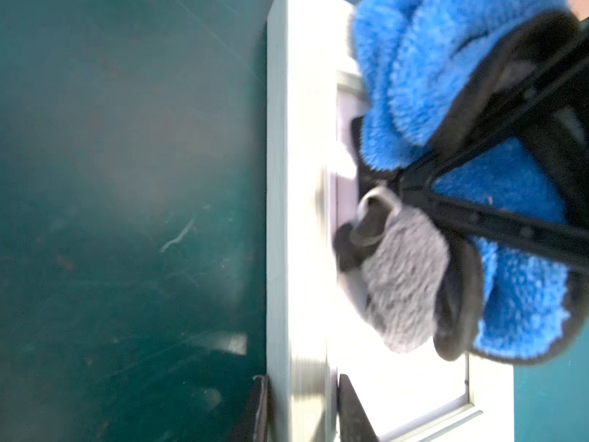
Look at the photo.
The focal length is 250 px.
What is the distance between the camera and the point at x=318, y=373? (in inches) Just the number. 3.1
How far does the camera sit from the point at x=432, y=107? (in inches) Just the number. 3.0
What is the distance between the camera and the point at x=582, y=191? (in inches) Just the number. 2.3
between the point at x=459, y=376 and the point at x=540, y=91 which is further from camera point at x=459, y=376
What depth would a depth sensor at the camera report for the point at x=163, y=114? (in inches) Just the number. 3.3
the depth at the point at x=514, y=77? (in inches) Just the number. 2.8
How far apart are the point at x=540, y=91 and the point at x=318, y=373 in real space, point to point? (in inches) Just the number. 3.8
